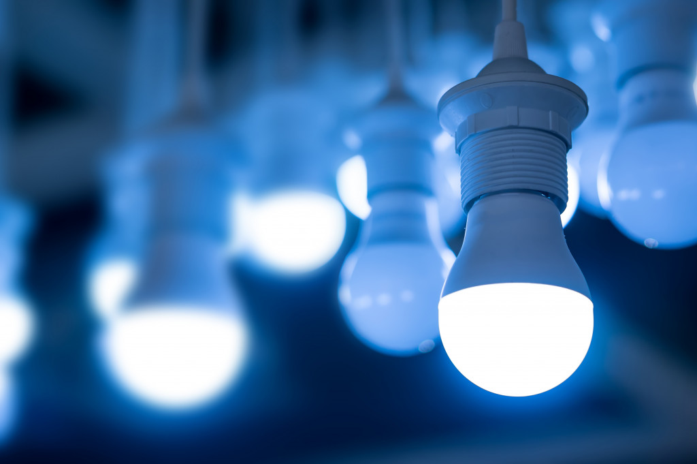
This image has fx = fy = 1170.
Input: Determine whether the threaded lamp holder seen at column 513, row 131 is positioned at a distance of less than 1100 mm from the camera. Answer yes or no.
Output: Yes
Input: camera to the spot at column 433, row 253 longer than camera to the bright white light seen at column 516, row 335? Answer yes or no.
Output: Yes
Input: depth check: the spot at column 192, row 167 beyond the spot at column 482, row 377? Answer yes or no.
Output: Yes
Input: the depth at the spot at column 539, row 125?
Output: About 479 mm
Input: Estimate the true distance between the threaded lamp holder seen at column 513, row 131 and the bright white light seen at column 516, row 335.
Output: About 89 mm
